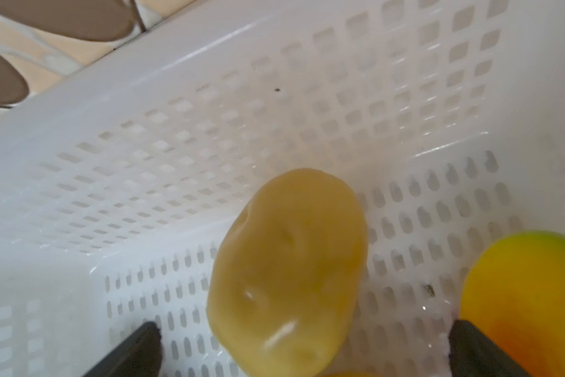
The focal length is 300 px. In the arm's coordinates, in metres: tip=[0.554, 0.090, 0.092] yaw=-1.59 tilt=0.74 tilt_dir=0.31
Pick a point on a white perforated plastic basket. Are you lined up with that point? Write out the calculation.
White perforated plastic basket: pixel (479, 60)
Going straight down, the gripper lands at: (316, 324)
Error right in the picture ≈ 0.064 m
Error up in the picture ≈ 0.090 m
Picture right, in the arm's axes = (cos(yaw), sin(yaw)) = (cos(-1.59), sin(-1.59)) = (-0.019, -1.000)
Picture up, in the arm's axes = (-sin(yaw), cos(yaw)) = (1.000, -0.019)
Move = error right * picture right + error up * picture up = 0.064 * (-0.019, -1.000) + 0.090 * (1.000, -0.019) = (0.089, -0.066) m
New position = tip + move = (0.554, 0.090) + (0.089, -0.066) = (0.643, 0.024) m
Length of the move = sqrt(0.089^2 + (-0.066)^2) = 0.111 m
Lined up (within 0.02 m)? 0.111 >= 0.02, so no
